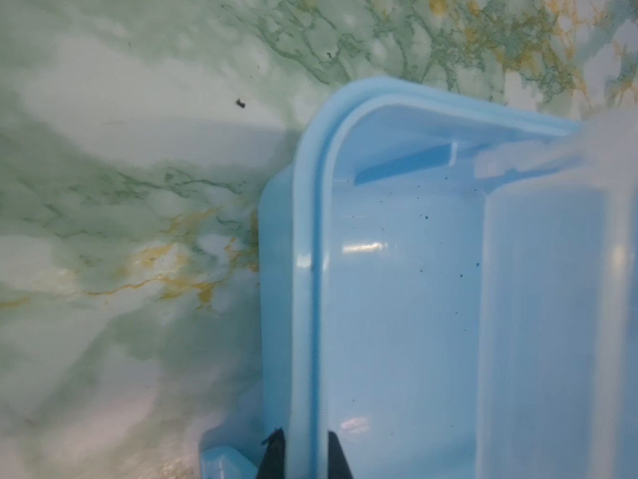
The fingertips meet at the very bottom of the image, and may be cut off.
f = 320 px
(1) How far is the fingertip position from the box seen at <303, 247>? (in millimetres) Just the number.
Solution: 59
